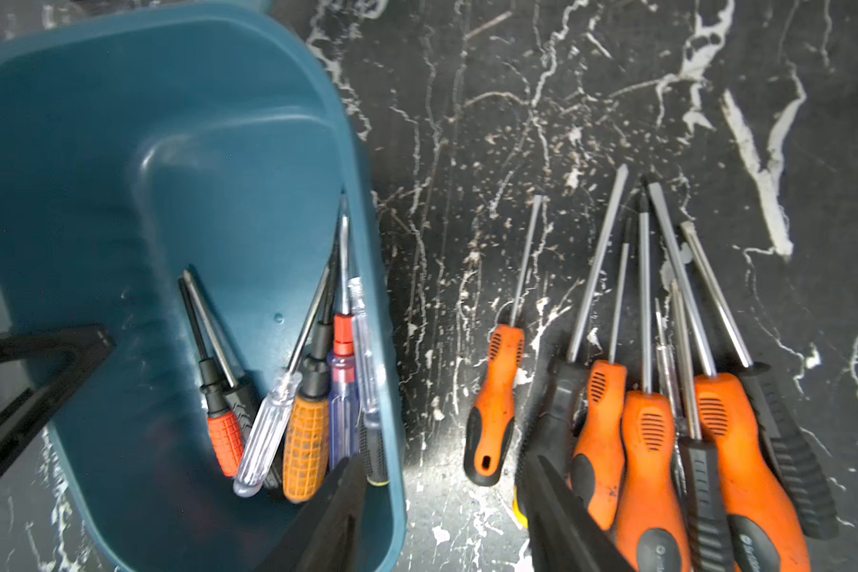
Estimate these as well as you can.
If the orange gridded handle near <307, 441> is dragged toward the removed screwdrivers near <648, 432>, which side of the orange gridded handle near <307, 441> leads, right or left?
Right.
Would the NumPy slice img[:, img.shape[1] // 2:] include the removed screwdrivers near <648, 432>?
Yes.
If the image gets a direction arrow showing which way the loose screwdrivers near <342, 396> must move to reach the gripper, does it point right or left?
Right.
